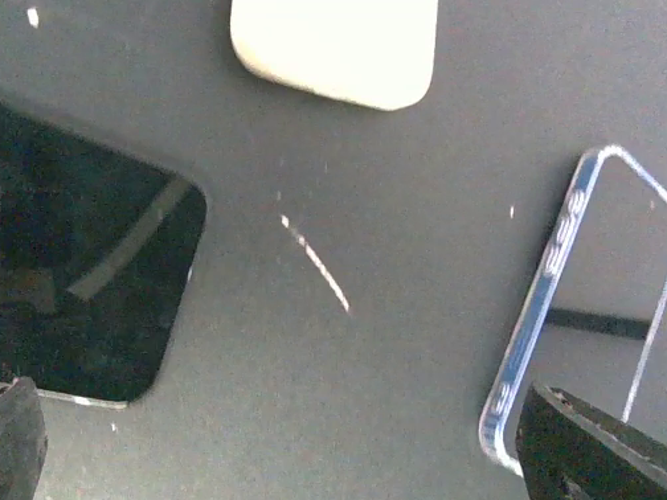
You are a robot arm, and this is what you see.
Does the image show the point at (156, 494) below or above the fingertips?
The point at (156, 494) appears below the fingertips in the image.
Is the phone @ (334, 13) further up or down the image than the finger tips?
The phone @ (334, 13) is further up in the image.
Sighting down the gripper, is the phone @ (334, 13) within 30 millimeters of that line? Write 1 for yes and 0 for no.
0
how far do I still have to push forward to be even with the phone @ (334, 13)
It's 119 millimeters.
